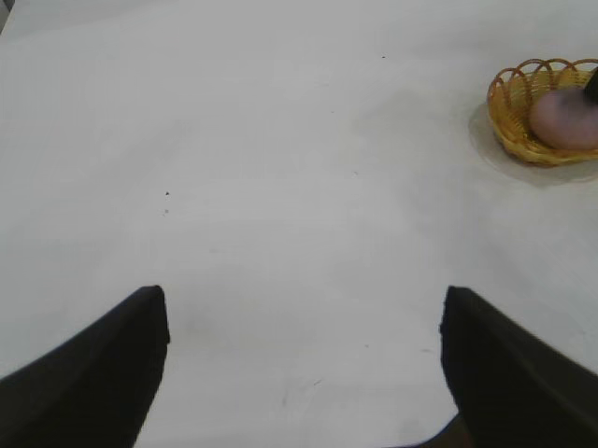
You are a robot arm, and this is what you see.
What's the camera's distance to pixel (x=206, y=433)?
The camera is 0.321 m from pixel (x=206, y=433).

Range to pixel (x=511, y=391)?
Around 0.077 m.

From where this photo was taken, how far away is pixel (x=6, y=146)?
Looks like 0.461 m.

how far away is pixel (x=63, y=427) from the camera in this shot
Depth: 0.069 m.

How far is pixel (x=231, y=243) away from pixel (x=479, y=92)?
Around 0.314 m.

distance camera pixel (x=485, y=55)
Depth: 0.558 m.

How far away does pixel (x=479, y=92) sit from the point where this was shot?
Estimated at 0.519 m.

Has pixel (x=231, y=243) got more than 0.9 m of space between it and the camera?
no

